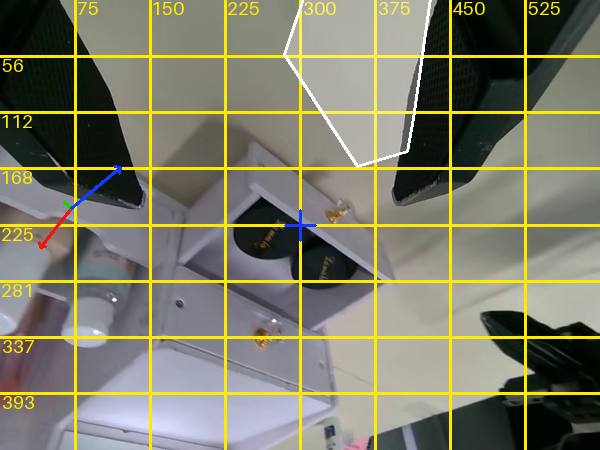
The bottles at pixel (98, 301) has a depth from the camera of 21.2 centimetres.
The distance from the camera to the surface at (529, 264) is 38.9 centimetres.
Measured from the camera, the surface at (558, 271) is 40.2 centimetres away.
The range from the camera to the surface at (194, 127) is 24.6 centimetres.
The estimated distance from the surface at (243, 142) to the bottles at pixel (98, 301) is 13.4 centimetres.
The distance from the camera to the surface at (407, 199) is 9.0 centimetres.
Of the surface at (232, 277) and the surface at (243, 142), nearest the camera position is the surface at (243, 142).
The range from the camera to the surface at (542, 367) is 24.9 centimetres.
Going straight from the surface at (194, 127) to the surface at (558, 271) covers 40.0 centimetres.
